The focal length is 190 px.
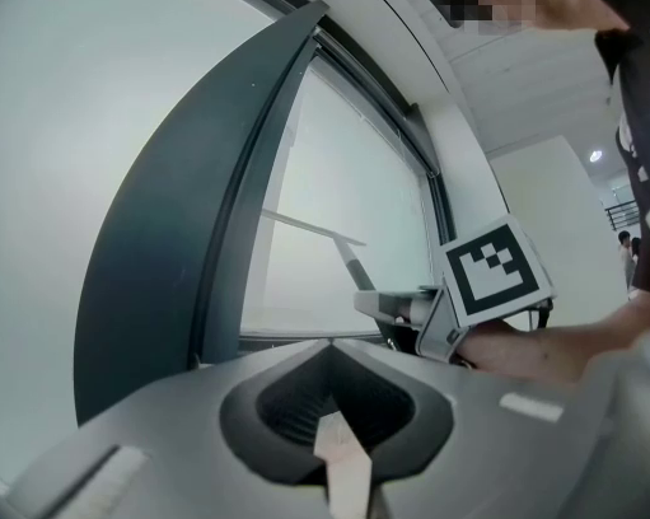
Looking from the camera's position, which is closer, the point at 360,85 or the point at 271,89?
the point at 271,89

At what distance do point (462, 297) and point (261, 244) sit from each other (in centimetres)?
24.7

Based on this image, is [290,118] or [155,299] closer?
[155,299]

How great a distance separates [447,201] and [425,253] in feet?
1.003

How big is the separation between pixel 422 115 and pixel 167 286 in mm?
1548

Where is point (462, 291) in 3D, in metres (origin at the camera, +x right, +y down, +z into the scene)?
(0.088, 0.022, 0.108)

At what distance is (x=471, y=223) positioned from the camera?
714 millimetres

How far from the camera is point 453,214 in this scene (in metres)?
0.785

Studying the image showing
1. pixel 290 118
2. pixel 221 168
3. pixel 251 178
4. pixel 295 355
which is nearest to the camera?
pixel 295 355

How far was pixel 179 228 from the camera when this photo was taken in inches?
4.38

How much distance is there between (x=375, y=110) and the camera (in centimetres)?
56.0

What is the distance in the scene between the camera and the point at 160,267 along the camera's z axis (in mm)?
100

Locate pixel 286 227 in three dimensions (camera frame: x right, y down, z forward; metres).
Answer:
(-0.062, -0.052, 0.307)

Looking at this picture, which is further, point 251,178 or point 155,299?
point 251,178

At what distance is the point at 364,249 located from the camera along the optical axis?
44.3cm

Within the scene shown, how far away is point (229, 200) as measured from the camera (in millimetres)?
160

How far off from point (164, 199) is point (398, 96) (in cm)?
149.5

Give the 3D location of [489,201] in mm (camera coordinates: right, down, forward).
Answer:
(718, -249, 663)

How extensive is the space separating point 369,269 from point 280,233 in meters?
0.238

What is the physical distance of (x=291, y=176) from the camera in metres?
0.332

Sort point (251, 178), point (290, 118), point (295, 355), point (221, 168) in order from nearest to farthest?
point (295, 355) → point (221, 168) → point (251, 178) → point (290, 118)

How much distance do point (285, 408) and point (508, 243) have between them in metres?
0.152

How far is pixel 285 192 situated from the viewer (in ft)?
1.035
